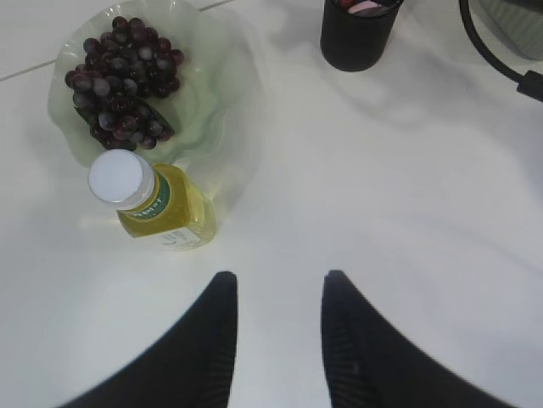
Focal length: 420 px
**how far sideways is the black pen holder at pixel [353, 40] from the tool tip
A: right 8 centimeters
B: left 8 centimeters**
A

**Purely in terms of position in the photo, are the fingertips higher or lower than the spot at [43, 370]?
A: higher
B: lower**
A

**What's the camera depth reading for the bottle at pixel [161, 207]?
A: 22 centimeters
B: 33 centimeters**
B

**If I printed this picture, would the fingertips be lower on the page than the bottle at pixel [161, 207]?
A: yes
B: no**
A

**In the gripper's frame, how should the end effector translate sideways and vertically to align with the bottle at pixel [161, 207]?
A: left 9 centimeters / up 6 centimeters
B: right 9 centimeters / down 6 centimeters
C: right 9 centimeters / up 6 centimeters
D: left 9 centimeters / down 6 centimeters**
D

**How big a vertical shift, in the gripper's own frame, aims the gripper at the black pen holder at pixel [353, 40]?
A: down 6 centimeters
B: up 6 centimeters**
B

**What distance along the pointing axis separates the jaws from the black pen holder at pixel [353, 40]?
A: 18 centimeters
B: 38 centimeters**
B

